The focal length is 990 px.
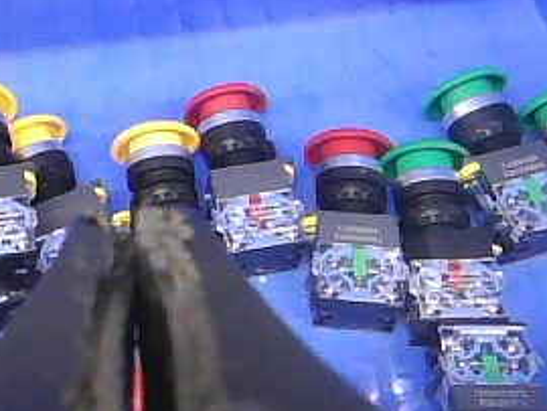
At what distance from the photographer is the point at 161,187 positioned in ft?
1.337

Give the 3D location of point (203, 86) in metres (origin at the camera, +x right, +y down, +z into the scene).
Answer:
(-0.032, -0.056, 0.468)

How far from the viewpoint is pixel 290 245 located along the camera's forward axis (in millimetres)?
408

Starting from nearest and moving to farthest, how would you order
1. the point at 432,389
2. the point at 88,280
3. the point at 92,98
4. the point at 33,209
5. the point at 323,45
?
the point at 88,280
the point at 33,209
the point at 432,389
the point at 92,98
the point at 323,45

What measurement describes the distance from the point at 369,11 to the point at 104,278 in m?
0.421

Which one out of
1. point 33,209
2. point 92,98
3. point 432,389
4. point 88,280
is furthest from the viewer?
point 92,98

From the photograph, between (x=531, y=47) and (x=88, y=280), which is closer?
(x=88, y=280)

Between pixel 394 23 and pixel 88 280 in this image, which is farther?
pixel 394 23

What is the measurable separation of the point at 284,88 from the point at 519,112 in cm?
10.3

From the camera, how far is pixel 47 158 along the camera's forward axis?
1.328 ft

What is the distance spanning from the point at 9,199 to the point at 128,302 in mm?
270

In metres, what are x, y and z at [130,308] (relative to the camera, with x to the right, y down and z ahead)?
(-0.015, 0.011, 0.108)

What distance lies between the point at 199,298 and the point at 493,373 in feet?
1.016

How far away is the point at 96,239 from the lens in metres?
0.107

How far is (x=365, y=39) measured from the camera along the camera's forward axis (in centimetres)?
49.3

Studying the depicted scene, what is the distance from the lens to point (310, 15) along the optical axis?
496 mm

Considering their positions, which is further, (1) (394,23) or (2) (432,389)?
(1) (394,23)

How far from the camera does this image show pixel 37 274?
38.2 cm

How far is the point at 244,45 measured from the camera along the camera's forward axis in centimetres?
48.2

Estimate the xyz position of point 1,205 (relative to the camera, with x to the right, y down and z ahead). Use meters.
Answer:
(-0.100, 0.001, 0.362)

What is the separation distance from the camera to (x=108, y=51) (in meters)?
0.469

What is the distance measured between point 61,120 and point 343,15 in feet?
0.529

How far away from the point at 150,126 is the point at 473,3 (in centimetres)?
19.2
